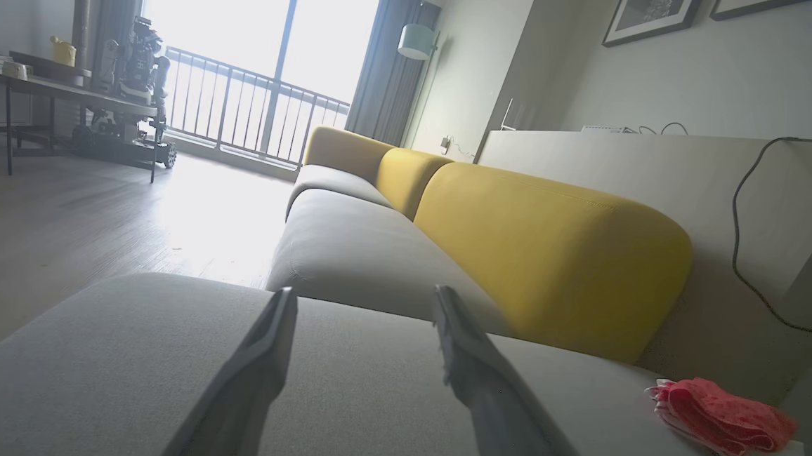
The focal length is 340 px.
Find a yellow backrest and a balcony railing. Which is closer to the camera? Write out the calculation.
Yellow backrest: pixel (576, 257), depth ~ 73.8 cm
Balcony railing: pixel (236, 107), depth ~ 337.4 cm
Depths: 73.8 < 337.4
Closer to the camera: yellow backrest
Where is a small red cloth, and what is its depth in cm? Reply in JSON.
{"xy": [732, 416], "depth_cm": 40.2}
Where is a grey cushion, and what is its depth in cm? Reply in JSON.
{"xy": [357, 258], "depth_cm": 81.9}
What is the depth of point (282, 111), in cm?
344.7
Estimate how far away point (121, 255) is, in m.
1.20
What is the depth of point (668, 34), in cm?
117.6
